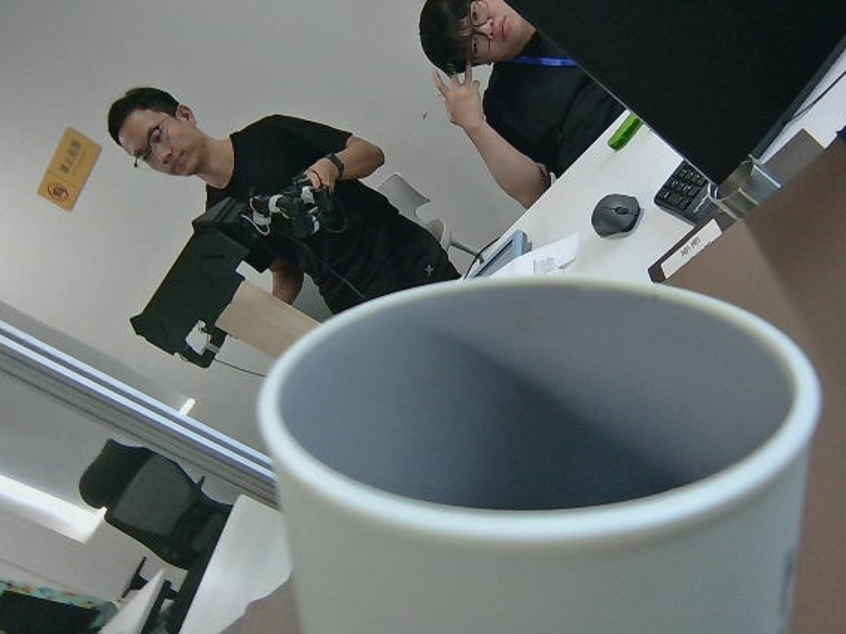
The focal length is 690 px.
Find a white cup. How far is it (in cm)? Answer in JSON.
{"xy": [544, 454], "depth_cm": 14.9}
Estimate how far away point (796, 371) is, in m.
0.101
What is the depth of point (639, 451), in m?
0.142
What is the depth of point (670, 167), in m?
1.065
